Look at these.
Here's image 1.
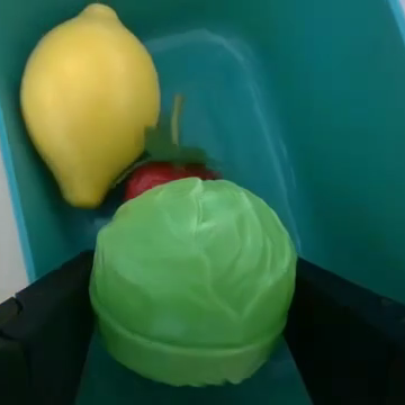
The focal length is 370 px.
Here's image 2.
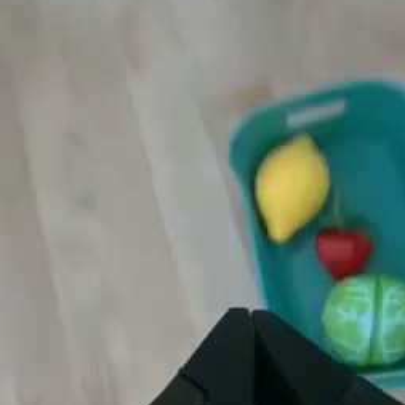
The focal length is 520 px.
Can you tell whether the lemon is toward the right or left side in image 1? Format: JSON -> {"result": "left"}
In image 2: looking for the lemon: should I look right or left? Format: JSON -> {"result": "right"}
